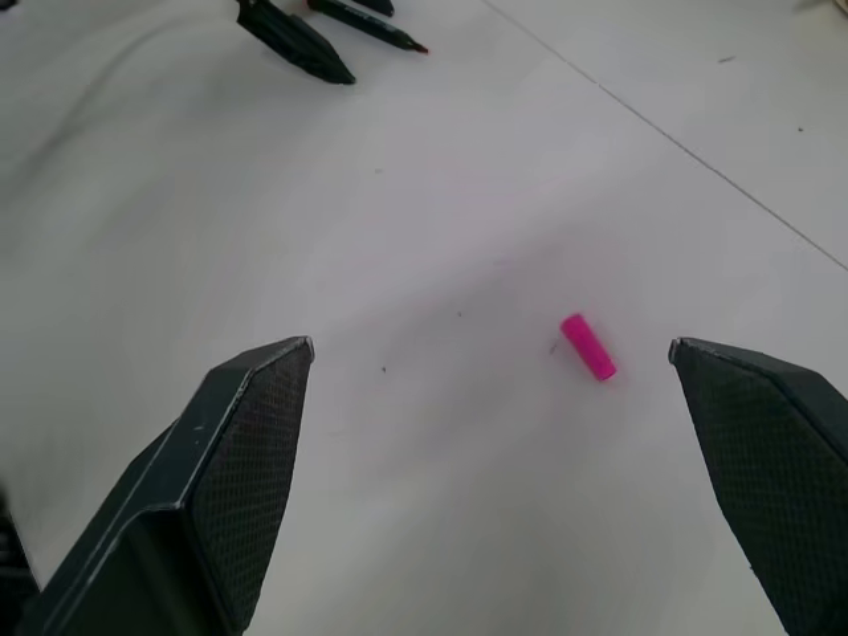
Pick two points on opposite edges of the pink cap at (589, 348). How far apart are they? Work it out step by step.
Actual span ≈ 3.2 cm
Opposite edges: (568, 318), (610, 377)
Span in pixels = √((610 − 568)² + (377 − 318)²) = 72 px
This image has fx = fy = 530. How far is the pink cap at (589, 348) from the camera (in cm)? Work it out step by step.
Depth = focal length × actual span ÷ span in pixels = 530 × 3.2 ÷ 72 = 23.6 cm
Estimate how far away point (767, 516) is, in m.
0.07
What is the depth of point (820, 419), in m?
0.07
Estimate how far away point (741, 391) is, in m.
0.08
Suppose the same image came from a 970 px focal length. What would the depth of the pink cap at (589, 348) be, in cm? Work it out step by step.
Depth = focal length × actual span ÷ span in pixels = 970 × 3.2 ÷ 72 = 43.1 cm
